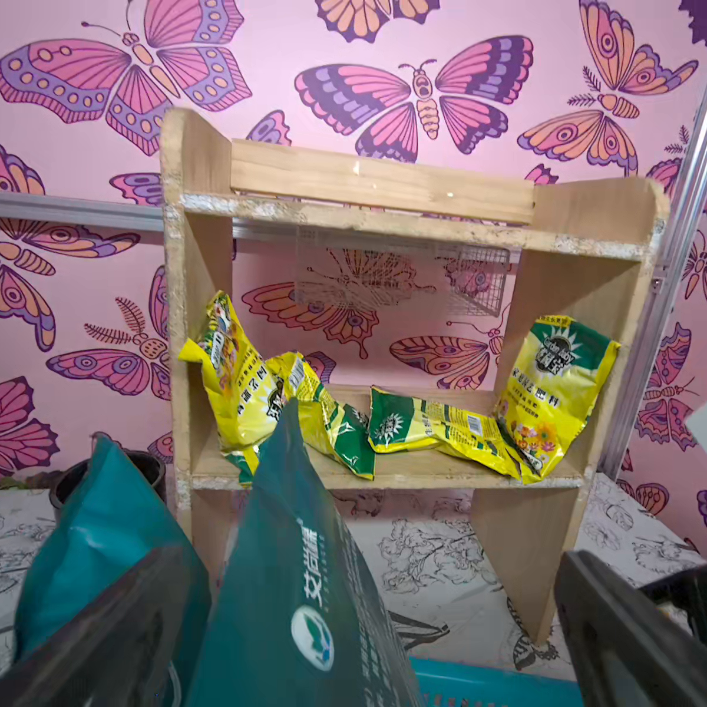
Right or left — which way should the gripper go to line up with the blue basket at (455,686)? right
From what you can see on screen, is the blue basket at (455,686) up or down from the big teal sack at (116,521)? down
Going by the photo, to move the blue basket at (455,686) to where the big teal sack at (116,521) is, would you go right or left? left
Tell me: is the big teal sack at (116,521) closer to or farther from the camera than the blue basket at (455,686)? closer
